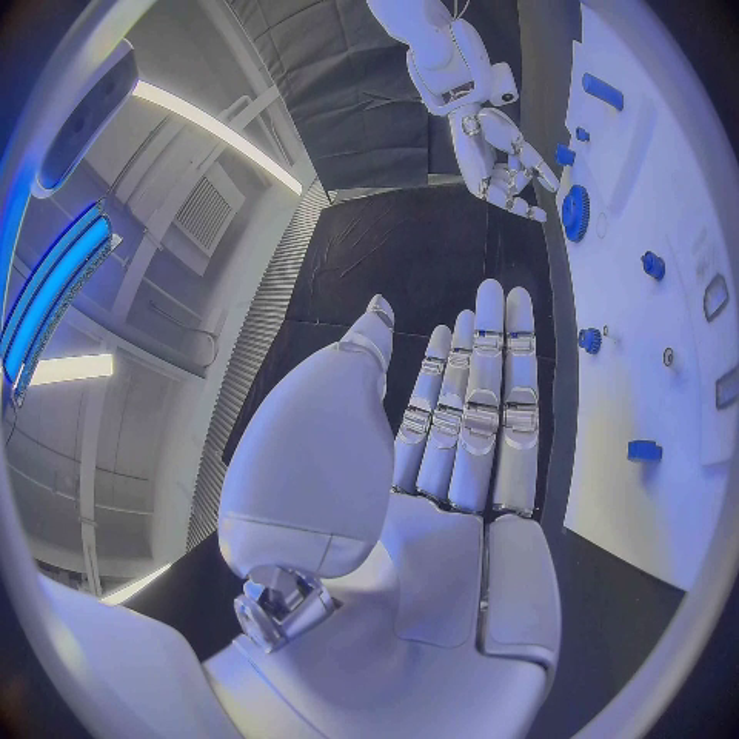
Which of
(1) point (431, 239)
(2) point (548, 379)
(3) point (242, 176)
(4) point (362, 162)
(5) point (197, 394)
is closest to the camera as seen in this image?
(2) point (548, 379)

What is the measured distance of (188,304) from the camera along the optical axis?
4.687ft

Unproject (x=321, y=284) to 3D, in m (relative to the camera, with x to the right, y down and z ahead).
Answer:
(-0.292, -0.399, 1.114)

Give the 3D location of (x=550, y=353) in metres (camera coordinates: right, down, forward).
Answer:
(0.573, -0.049, 0.529)

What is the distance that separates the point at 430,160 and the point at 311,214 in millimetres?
1059

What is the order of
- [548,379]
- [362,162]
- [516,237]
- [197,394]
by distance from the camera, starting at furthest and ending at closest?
[197,394] > [362,162] > [516,237] > [548,379]

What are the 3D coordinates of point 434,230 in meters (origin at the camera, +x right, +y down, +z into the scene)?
(0.293, -0.538, 0.876)

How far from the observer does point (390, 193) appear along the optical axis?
111.8cm

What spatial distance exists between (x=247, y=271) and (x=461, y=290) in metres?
1.845

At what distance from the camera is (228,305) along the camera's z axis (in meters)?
1.576

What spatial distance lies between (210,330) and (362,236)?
1.451 meters

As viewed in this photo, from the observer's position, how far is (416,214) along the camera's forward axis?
0.961m

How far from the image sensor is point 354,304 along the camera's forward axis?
3.129ft

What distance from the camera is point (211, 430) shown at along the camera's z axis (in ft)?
3.982

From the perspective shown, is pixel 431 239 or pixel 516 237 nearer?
pixel 516 237

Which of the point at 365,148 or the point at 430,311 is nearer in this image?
the point at 430,311

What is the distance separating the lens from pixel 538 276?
1.968 feet

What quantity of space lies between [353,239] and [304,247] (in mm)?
533

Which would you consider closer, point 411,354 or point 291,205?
point 411,354

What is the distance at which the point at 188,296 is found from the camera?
142.9 cm

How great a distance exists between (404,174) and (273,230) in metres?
1.432

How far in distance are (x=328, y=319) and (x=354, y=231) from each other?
486 mm

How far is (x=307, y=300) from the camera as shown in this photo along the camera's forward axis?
1.127 metres
